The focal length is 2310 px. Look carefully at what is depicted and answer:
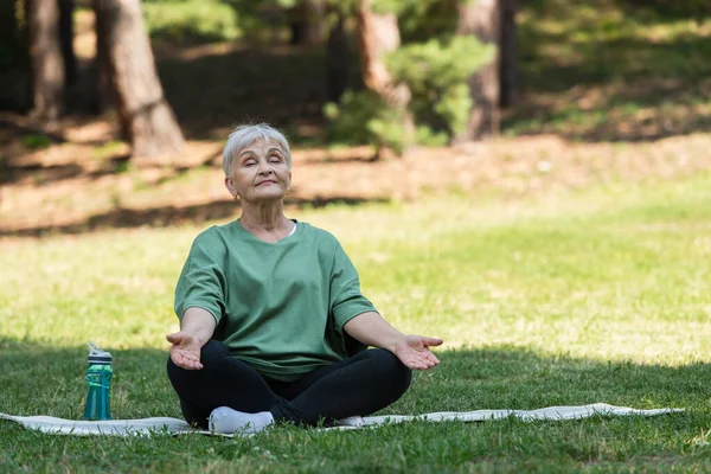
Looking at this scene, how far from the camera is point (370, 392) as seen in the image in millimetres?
9930

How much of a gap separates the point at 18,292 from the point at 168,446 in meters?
14.2

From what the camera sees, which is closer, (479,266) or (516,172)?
(479,266)

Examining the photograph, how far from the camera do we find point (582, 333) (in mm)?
16609

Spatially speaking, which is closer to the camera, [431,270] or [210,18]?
[431,270]

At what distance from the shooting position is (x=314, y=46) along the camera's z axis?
222 ft

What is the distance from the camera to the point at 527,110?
4897 centimetres

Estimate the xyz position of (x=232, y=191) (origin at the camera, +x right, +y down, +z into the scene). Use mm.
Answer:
(-563, -209, 10609)

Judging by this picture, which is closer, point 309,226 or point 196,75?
point 309,226

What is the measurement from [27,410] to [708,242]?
1400 cm

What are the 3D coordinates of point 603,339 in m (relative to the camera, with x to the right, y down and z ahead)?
(1.72, 0.71, 16.06)

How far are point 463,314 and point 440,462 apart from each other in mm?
10978

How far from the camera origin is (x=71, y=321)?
1975 centimetres

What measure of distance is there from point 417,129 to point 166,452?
81.8 ft

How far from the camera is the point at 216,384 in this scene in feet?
31.2

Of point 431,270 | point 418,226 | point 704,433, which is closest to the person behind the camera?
point 704,433

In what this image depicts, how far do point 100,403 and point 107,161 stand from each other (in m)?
35.9

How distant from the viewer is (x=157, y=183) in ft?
135

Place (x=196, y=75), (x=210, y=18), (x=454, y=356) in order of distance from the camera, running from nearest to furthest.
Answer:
(x=454, y=356) < (x=210, y=18) < (x=196, y=75)

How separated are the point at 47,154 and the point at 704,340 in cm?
3661

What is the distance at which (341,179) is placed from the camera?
38.2 metres

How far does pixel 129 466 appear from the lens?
8250 mm

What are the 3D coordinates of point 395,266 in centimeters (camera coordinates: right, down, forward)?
(41, 30, 2397)
